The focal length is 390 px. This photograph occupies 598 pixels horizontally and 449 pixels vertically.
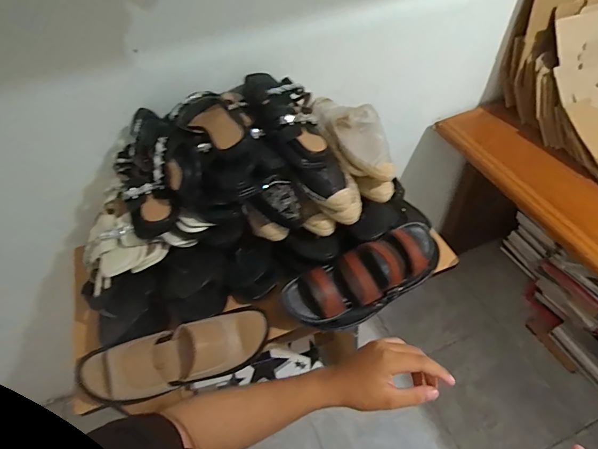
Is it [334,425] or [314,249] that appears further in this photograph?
[334,425]

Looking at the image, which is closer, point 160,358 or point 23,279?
point 160,358

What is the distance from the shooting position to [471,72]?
109.0 centimetres

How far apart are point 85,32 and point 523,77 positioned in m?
1.03

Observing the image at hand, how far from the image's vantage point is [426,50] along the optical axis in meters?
1.05

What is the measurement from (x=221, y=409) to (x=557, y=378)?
142.0cm

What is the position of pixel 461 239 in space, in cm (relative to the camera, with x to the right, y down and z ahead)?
(66.3, 6.2, 157.3)

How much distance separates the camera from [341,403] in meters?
0.42

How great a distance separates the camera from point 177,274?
75.6cm

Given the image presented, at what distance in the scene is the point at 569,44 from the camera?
94.2cm

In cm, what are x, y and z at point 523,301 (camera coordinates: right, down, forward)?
(90.1, 31.0, 155.2)

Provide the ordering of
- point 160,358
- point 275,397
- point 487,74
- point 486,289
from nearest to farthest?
point 275,397 < point 160,358 < point 487,74 < point 486,289

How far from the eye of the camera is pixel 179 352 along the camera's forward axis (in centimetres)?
68.0

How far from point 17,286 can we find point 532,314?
172.7 centimetres

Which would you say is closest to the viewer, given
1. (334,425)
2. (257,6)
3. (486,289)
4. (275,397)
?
(275,397)

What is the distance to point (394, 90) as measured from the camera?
1099 millimetres

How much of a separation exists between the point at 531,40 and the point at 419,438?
3.891 ft

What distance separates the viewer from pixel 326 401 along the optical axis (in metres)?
0.43

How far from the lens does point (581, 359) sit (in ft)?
4.40

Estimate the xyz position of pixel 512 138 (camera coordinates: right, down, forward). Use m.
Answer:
(0.566, -0.227, 1.023)

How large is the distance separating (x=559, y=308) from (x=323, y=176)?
4.002 feet

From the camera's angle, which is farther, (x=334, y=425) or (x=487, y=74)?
(x=334, y=425)

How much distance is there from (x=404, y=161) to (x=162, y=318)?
0.86 metres
